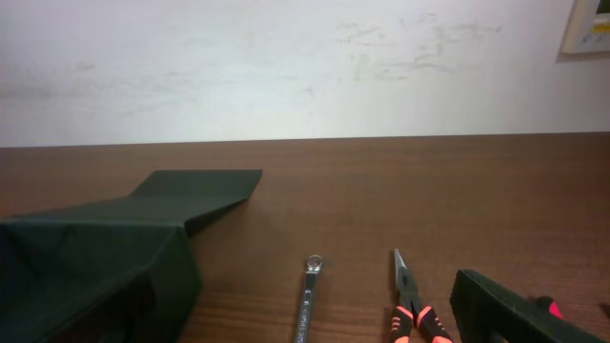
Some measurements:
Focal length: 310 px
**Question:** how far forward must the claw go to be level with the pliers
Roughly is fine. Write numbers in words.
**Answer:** eleven centimetres

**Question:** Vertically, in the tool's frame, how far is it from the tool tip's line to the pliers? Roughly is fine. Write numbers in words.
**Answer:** fourteen centimetres down

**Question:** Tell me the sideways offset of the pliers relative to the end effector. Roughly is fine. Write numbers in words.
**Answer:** nine centimetres right

